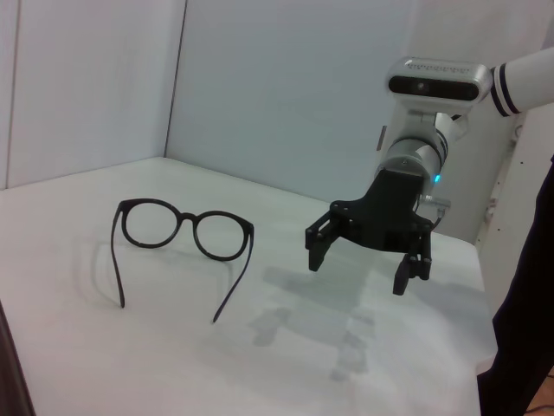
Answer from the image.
- Please report the distance between the lens and pixel (213, 378).
[a] 377 mm [b] 808 mm
- [a] 377 mm
- Please report the distance between the lens and pixel (552, 365).
[a] 810 mm [b] 1709 mm [c] 1177 mm [d] 2482 mm
- [c] 1177 mm
- Please report the distance between the lens and pixel (231, 211).
[a] 763 mm [b] 506 mm [c] 336 mm [d] 223 mm
- [a] 763 mm
- Please report the distance between the lens and pixel (183, 70).
[a] 937 mm [b] 452 mm [c] 1939 mm [d] 4014 mm
- [a] 937 mm
- Please report the distance between the lens and pixel (91, 229).
[a] 591 mm [b] 289 mm
- [a] 591 mm
- Please report the distance between the lens and pixel (106, 44).
[a] 1064 mm [b] 730 mm
- [b] 730 mm
- how far apart pixel (183, 70) and pixel (132, 165)
[a] 195 mm [b] 306 mm
- [a] 195 mm
- How far does pixel (552, 365) sit from pixel (231, 211)?
[a] 866 mm [b] 1271 mm
- [a] 866 mm
